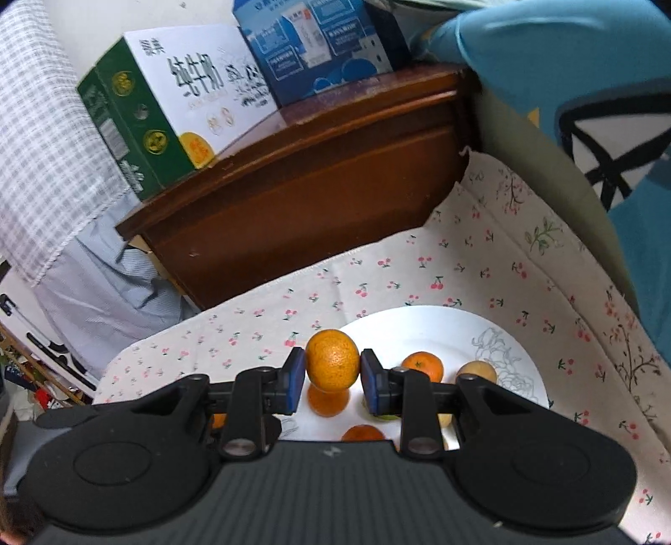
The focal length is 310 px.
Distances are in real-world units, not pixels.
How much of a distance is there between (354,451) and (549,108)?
0.683 ft

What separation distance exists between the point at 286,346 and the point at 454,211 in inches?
8.90

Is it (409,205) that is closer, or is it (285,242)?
(409,205)

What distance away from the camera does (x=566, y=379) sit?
0.16 metres

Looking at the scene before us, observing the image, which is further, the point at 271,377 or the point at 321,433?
the point at 321,433

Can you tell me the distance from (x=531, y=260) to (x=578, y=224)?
2.36 inches

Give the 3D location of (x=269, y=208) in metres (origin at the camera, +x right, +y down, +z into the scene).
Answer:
(-0.074, -0.086, 0.358)

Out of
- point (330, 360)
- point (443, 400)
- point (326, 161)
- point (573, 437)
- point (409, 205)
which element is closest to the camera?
point (573, 437)

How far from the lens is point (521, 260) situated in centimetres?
21.8

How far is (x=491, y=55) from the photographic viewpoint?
0.562 ft

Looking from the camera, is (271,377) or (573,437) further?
(271,377)

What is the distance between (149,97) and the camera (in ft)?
0.83

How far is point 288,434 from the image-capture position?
0.22 meters

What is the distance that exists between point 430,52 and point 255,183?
0.955 feet

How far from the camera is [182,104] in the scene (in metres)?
0.29

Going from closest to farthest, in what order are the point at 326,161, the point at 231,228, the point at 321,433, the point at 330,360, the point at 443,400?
1. the point at 443,400
2. the point at 330,360
3. the point at 321,433
4. the point at 326,161
5. the point at 231,228

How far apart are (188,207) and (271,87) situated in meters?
0.32

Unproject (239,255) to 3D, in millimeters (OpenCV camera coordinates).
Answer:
(-124, -35, 406)

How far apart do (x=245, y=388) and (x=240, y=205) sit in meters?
0.31

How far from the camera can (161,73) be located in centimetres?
25.7

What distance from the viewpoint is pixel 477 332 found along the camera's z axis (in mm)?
217

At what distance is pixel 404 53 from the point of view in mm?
393

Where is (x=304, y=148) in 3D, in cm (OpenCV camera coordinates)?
(-2.8, -13.5, 29.5)
